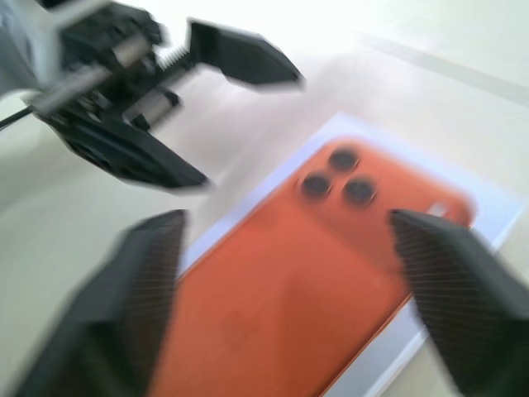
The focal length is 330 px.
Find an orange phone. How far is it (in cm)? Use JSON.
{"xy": [241, 335], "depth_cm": 12.6}
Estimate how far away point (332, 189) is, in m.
0.168
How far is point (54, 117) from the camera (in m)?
0.150
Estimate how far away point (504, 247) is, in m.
0.150
